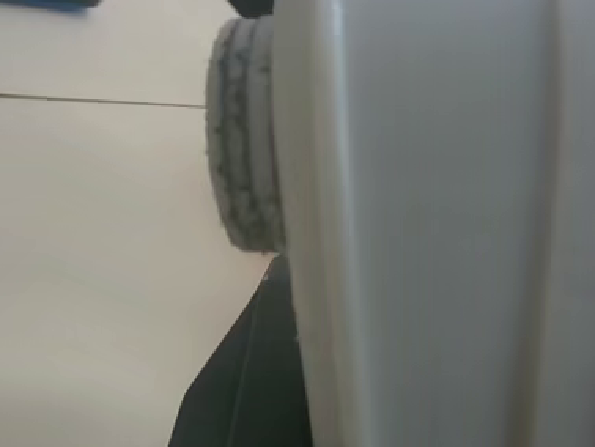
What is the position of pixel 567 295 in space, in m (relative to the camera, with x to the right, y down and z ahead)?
(0.025, 0.007, 0.057)

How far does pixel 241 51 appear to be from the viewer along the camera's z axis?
2.49 inches

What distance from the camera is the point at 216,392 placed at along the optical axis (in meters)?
0.065

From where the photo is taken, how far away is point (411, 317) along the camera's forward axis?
0.058 metres

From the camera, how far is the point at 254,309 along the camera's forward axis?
0.243ft

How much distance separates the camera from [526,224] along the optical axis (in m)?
0.055

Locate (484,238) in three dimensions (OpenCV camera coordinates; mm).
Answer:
(17, 1, 56)

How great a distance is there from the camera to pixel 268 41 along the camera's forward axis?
0.063 meters

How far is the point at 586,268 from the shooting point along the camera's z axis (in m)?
0.056

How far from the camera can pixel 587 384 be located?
0.059 metres

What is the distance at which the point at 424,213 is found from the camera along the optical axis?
5.6cm
